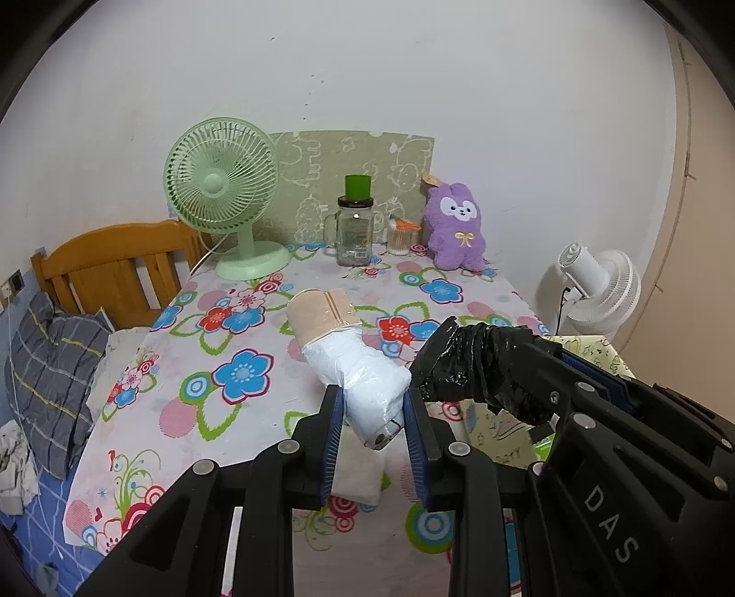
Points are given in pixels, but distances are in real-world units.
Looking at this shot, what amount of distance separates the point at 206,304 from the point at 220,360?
163 mm

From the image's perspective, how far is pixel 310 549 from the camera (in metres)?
0.178

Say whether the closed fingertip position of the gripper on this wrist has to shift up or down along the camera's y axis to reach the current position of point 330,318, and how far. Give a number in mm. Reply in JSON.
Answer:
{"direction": "up", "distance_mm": 36}

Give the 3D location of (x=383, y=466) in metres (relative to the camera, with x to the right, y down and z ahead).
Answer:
(0.013, 0.143, 0.251)

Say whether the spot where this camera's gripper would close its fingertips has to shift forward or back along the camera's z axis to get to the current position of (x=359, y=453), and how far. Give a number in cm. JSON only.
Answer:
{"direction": "forward", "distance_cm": 11.6}

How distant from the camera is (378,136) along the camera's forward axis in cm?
54.9

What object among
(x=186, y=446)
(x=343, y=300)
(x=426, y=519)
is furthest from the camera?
(x=186, y=446)

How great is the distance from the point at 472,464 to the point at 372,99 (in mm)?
684

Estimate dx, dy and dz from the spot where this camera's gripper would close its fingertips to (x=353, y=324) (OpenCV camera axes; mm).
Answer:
(-8, -33, 13)

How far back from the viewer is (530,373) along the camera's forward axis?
0.102m

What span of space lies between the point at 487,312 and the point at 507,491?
45.2 centimetres

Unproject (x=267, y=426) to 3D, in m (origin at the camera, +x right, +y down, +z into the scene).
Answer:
(-0.113, 0.115, 0.279)

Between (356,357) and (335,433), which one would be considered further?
(356,357)

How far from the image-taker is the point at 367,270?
22.70 inches

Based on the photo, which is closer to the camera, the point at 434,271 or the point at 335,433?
the point at 335,433

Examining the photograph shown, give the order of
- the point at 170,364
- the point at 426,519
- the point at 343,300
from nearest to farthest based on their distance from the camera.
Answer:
the point at 343,300, the point at 426,519, the point at 170,364

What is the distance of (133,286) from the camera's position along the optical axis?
0.651m

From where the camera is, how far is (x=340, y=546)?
18.4 cm

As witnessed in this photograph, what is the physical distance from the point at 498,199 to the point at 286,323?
2.036 ft

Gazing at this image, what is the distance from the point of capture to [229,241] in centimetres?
65.4

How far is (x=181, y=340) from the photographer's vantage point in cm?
37.4

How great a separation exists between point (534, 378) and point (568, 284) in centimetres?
80.2

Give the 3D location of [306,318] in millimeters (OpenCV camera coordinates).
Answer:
(-33, -1, 145)

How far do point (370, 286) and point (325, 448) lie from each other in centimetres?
45.9

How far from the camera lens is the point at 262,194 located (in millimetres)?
420

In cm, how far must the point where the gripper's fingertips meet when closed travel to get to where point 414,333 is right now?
29.6

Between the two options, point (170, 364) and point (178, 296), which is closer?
point (170, 364)
